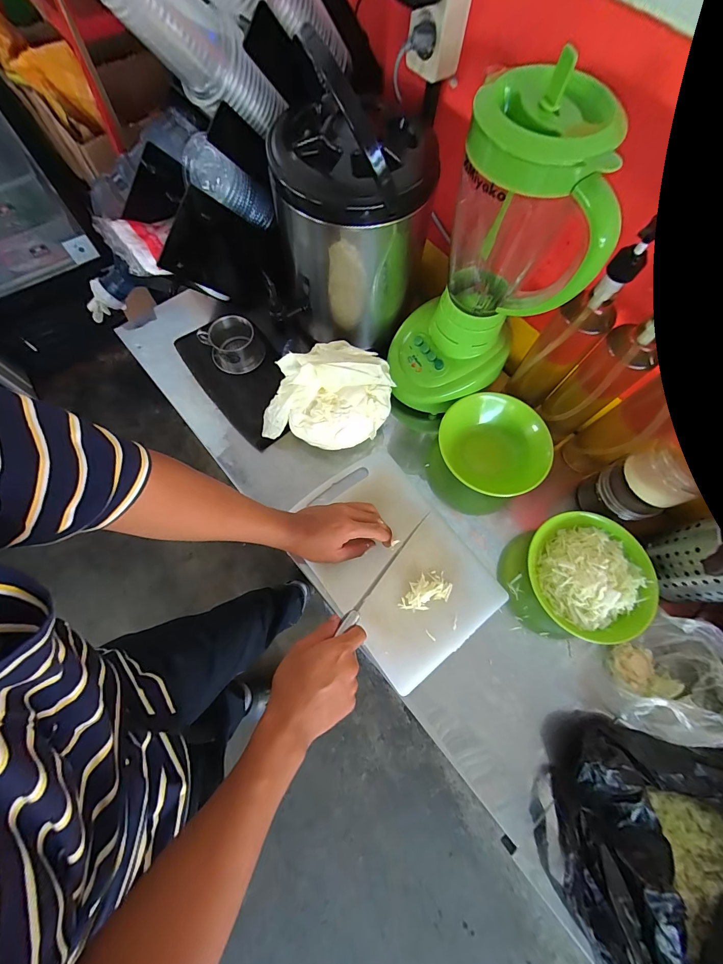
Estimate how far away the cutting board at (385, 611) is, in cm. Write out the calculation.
Endpoints: (315, 490), (457, 650)
True span ≈ 31.9 cm
Span in pixels = √((457 − 315)² + (650 − 490)²) = 214 px
Focal length ≈ 360 px
Distance from the camera = focal length × true span ÷ span in pixels = 360 × 31.9 ÷ 214 = 53.7 cm
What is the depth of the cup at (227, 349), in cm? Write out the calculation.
Endpoints: (218, 318), (252, 372)
True span ≈ 11.1 cm
Span in pixels = √((252 − 218)² + (372 − 318)²) = 64 px
Distance from the camera = focal length × true span ÷ span in pixels = 360 × 11.1 ÷ 64 = 62.4 cm
